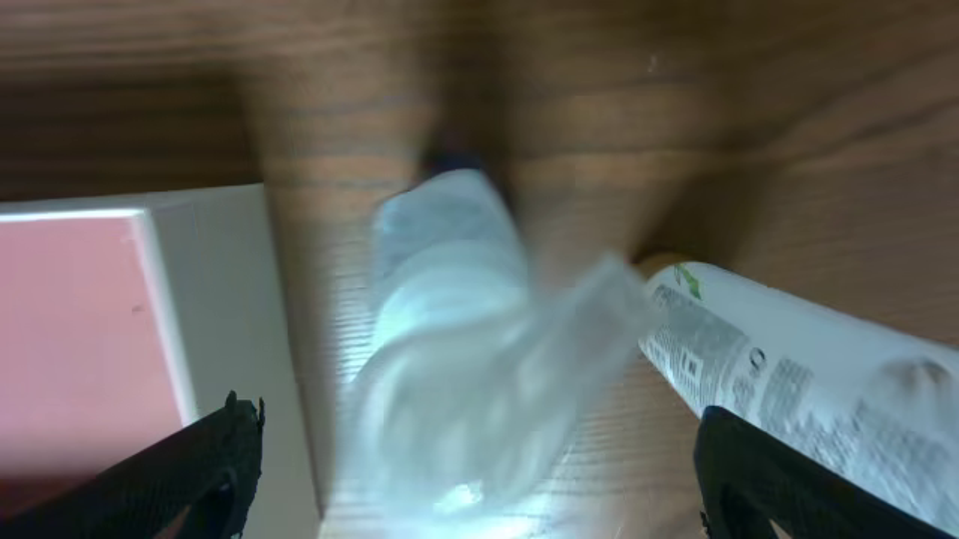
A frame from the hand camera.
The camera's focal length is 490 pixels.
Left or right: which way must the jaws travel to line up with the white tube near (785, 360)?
Right.
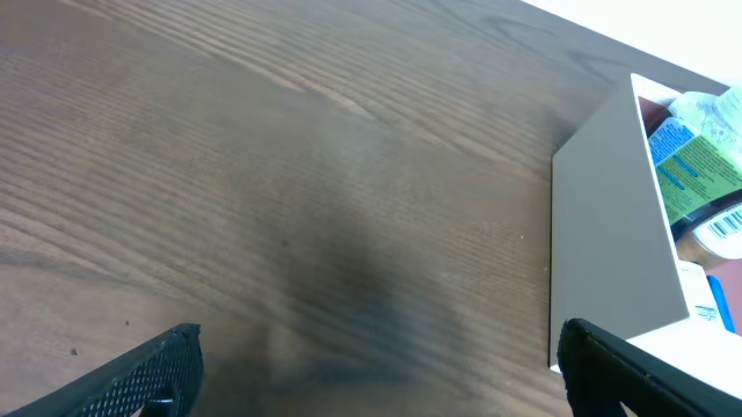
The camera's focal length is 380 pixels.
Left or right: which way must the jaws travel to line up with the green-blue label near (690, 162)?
Right.
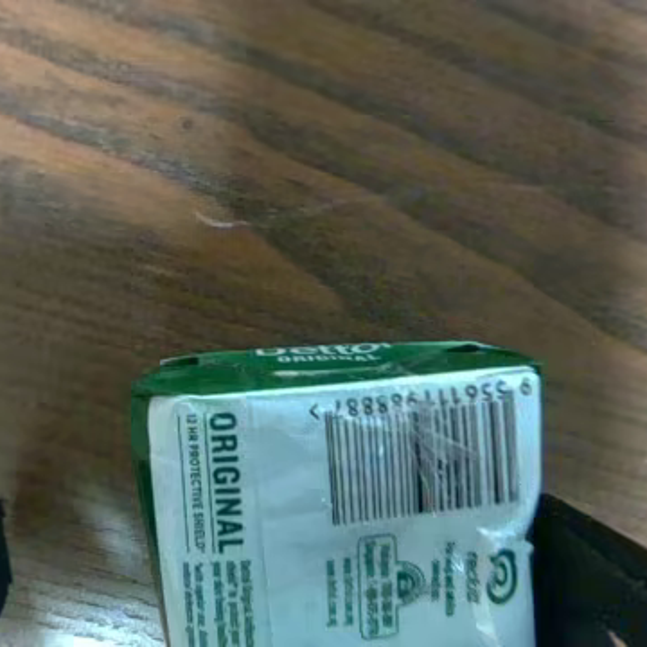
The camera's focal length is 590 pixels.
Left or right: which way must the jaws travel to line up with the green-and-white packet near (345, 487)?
Right.
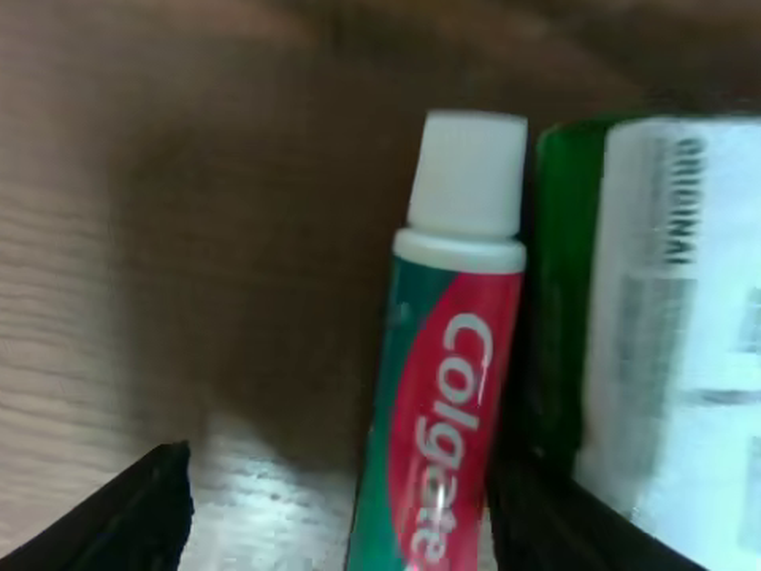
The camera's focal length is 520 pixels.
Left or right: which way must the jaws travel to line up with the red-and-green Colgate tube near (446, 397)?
Right.
